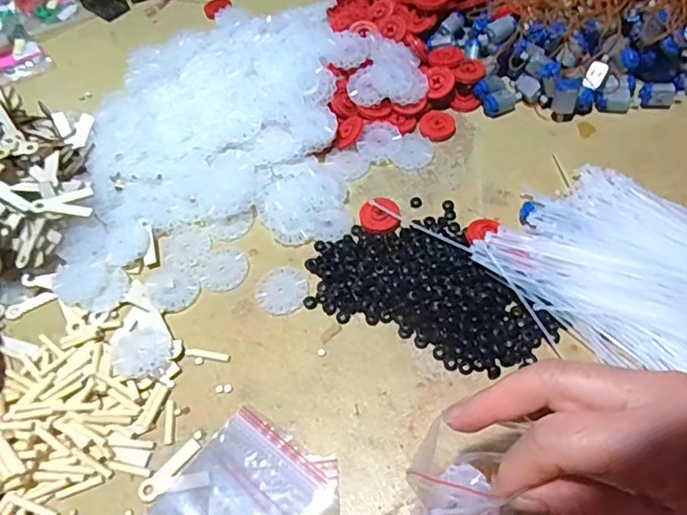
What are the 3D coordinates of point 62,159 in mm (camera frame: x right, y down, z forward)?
(-241, -85, 469)

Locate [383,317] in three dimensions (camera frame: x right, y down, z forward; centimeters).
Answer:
(2.9, 4.4, 38.5)

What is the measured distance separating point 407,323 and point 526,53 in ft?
0.922

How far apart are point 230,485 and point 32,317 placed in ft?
0.711

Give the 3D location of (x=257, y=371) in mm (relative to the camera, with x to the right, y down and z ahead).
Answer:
(-61, 81, 379)

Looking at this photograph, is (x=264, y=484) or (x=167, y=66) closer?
(x=264, y=484)

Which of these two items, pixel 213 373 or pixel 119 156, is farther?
pixel 119 156

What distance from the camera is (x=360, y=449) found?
1.114ft

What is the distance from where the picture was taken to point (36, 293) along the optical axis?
434 mm

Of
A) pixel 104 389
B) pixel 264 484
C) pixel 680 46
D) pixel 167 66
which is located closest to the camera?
pixel 264 484

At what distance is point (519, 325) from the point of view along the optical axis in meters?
0.367

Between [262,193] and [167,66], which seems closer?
[262,193]

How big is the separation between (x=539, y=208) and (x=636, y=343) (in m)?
0.119

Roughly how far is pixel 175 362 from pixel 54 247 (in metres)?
0.139

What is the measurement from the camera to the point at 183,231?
44.8cm

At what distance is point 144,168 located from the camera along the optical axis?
464 mm

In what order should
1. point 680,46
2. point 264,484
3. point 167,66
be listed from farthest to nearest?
point 167,66
point 680,46
point 264,484

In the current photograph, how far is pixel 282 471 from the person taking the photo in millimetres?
337

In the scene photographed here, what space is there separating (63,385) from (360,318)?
0.213 meters

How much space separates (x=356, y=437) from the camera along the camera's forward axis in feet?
1.128

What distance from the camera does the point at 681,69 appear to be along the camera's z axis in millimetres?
456

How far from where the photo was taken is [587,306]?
0.358m

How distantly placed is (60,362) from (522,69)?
45.6 centimetres
